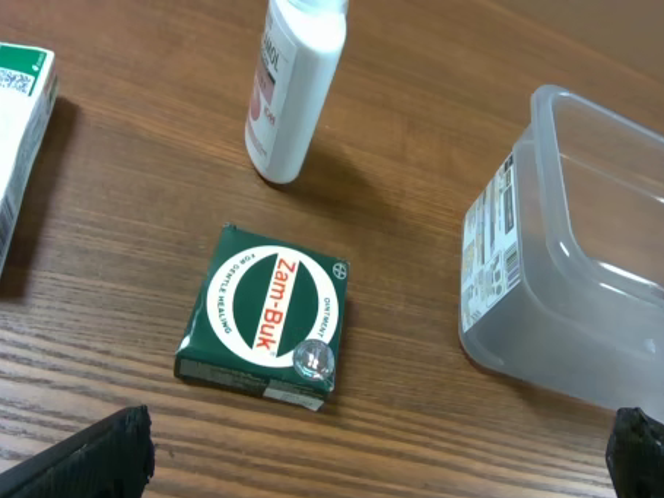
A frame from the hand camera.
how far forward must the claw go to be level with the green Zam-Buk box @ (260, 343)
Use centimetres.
8 centimetres
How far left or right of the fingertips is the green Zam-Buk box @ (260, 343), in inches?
2 inches left
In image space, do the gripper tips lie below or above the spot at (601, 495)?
Above
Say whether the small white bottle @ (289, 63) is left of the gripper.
Yes
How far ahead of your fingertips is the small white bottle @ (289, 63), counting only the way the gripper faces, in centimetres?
15 centimetres
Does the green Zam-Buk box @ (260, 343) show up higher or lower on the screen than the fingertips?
Higher
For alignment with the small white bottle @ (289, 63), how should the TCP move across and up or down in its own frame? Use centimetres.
4 centimetres left; 6 centimetres up
